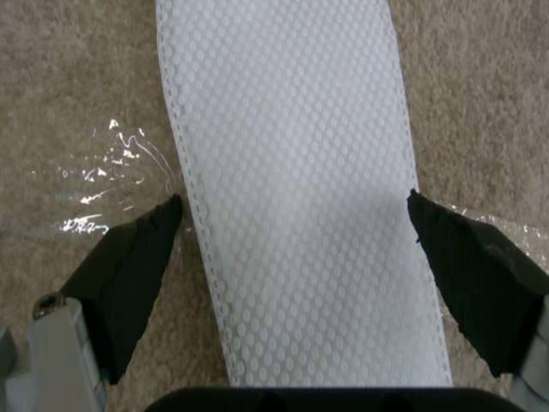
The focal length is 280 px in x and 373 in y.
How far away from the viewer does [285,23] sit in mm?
131

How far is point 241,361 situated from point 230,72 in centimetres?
9.2

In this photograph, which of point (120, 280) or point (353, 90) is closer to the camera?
point (120, 280)

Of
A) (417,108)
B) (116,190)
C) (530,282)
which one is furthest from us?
(417,108)

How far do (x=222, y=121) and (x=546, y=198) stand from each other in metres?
0.171

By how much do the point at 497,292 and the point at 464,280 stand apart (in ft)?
0.041

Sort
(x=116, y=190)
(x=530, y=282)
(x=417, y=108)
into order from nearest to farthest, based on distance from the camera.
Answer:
(x=530, y=282) → (x=116, y=190) → (x=417, y=108)

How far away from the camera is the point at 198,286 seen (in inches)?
4.65

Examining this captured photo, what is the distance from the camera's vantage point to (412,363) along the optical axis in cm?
11.9

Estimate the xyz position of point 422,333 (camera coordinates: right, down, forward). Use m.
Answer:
(0.065, 0.041, 0.121)

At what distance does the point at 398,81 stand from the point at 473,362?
10.7 centimetres

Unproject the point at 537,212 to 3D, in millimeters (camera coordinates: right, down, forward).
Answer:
(137, 2, 145)

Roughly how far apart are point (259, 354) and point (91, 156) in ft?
0.307

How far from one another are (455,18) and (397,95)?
0.198 ft

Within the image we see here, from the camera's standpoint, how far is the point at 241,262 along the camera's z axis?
0.375 feet

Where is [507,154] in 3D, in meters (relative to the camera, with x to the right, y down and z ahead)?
(0.124, -0.021, 0.147)

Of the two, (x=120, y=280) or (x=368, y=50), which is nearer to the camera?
(x=120, y=280)

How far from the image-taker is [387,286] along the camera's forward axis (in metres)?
0.122

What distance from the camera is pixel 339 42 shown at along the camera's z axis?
0.440 ft

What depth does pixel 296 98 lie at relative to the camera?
0.127 m

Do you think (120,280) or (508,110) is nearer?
(120,280)

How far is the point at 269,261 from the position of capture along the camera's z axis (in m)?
0.116

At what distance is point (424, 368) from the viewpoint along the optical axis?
11.9 centimetres
